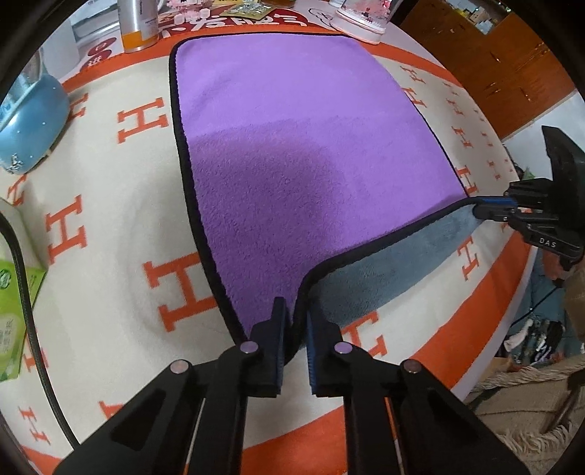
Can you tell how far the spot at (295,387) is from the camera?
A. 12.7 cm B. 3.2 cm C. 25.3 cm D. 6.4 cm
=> A. 12.7 cm
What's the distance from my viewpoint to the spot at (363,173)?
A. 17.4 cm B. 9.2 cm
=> A. 17.4 cm
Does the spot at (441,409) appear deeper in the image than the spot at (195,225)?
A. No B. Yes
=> A. No
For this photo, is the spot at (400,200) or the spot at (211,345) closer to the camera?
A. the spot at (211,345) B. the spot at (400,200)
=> A. the spot at (211,345)
